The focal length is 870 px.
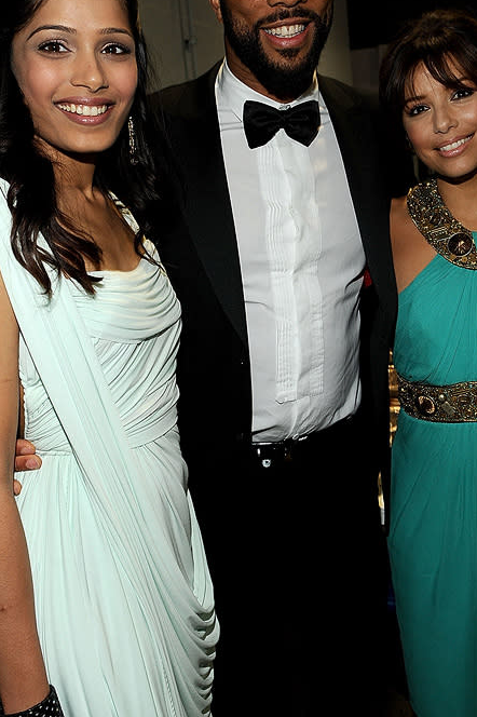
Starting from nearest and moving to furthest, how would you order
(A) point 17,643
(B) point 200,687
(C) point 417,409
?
(A) point 17,643 → (B) point 200,687 → (C) point 417,409

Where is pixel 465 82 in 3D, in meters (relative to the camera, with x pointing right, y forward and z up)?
(0.45, 1.72, 0.55)

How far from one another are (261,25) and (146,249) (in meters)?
0.71

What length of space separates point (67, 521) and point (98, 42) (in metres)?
0.73

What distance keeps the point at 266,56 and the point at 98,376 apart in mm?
981

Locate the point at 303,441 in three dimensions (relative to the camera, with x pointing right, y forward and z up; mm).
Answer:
(143, 1902, -181)

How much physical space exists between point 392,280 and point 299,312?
21 centimetres

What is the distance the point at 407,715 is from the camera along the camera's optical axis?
2628 millimetres

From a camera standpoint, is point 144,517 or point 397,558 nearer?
point 144,517

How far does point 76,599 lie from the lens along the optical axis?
1304 millimetres

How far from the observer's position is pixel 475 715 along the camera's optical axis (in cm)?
180

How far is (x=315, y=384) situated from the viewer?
1879mm

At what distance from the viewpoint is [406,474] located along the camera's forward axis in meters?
1.83

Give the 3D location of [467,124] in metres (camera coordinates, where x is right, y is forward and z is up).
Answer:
(0.46, 1.72, 0.46)

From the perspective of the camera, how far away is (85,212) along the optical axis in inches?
57.0

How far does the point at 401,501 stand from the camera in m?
1.84

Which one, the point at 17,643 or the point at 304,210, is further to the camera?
the point at 304,210

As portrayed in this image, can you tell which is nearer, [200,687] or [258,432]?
[200,687]

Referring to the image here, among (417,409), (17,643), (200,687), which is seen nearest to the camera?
(17,643)

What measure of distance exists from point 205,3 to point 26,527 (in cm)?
394

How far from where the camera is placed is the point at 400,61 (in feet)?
5.71

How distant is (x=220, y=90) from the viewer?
2027 mm

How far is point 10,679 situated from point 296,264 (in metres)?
1.01
